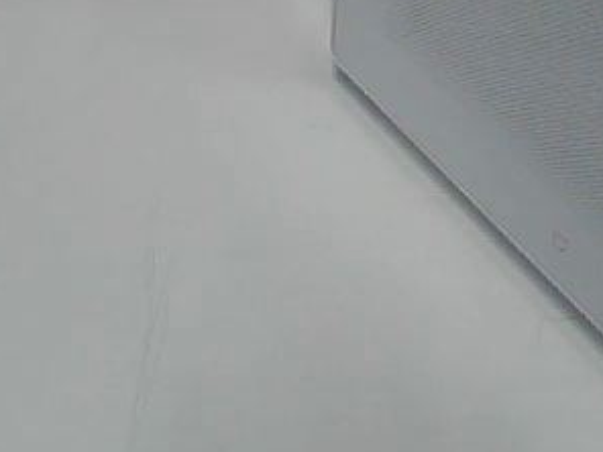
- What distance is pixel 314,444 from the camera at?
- ~404 mm.
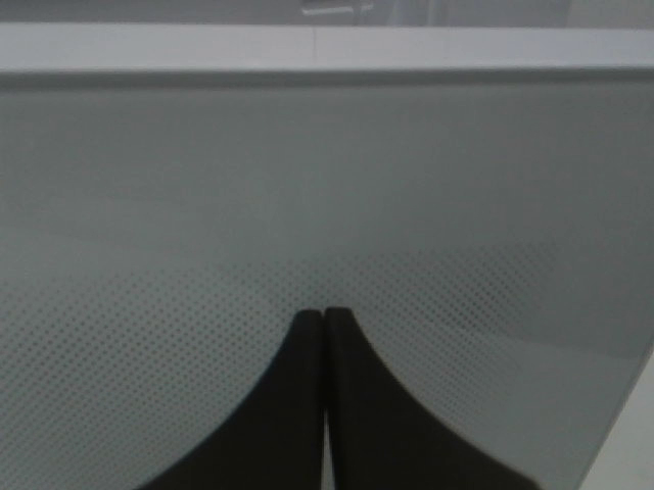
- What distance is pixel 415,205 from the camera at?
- ~120 mm.
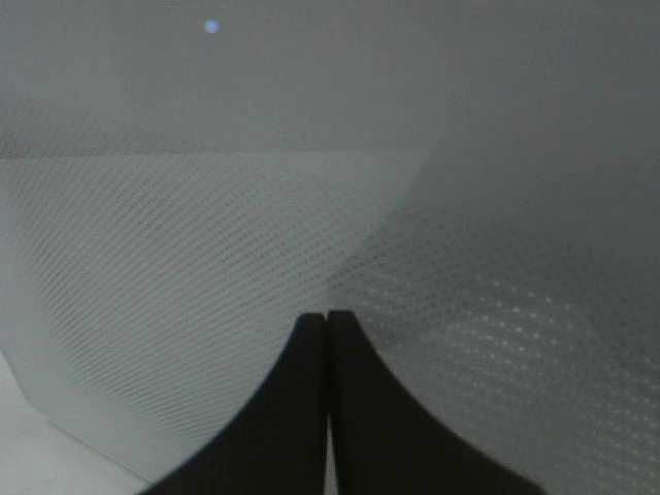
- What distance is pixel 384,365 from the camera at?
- ~93 mm.
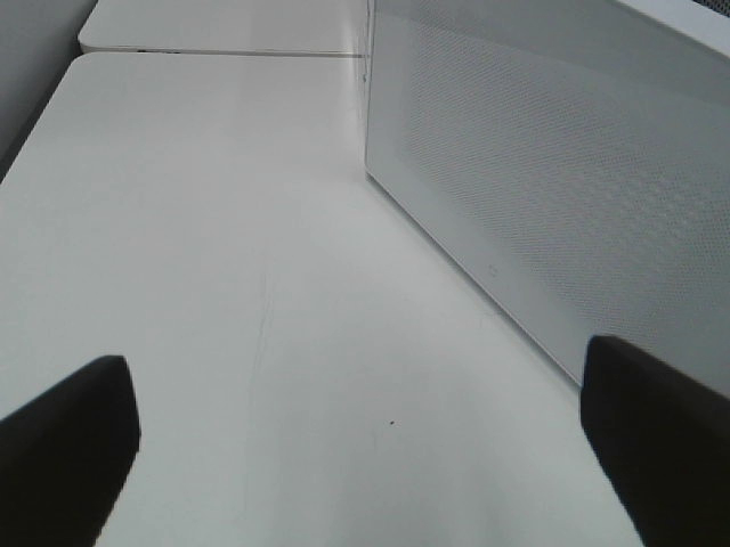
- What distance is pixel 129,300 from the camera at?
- ~445 mm.
